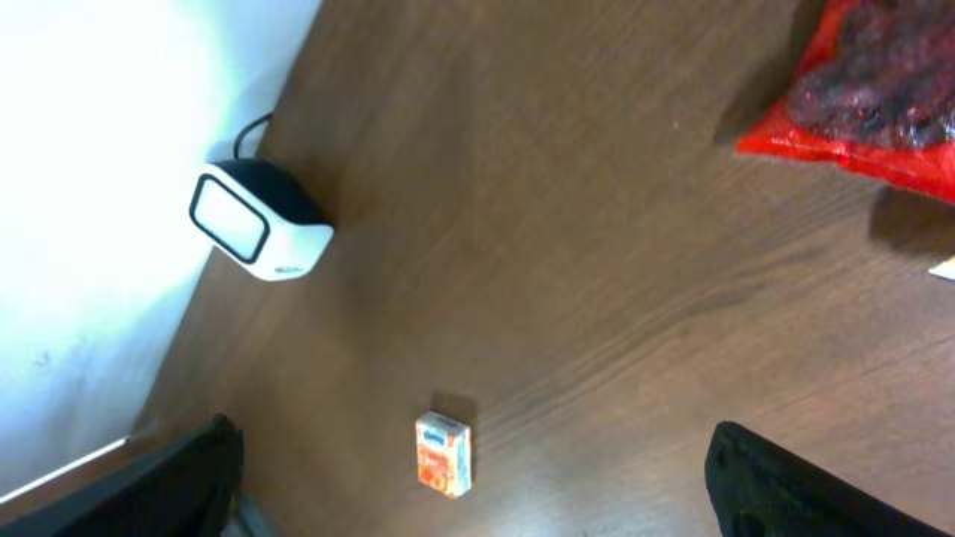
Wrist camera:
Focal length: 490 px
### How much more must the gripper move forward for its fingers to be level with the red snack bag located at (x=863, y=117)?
Ignoring sideways offset, the red snack bag located at (x=863, y=117) is ahead of the fingertips along the tool axis by 16.5cm.

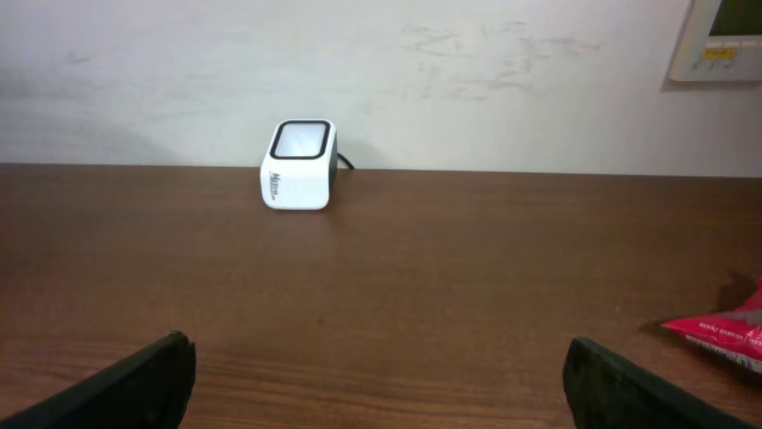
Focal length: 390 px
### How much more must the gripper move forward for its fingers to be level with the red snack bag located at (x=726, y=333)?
Ignoring sideways offset, the red snack bag located at (x=726, y=333) is ahead of the fingertips along the tool axis by 14.3cm.

